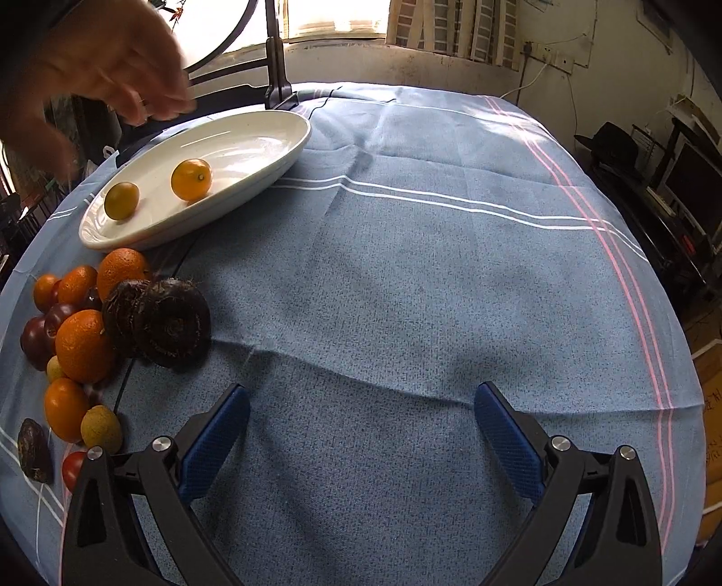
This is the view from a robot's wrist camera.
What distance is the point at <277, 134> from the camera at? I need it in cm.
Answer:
25 cm
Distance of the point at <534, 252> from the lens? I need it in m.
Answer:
0.16 m
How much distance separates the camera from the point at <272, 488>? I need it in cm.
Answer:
9 cm
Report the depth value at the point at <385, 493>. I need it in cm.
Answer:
9 cm
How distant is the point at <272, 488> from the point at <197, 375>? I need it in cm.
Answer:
6 cm
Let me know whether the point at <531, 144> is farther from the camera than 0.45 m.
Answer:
no
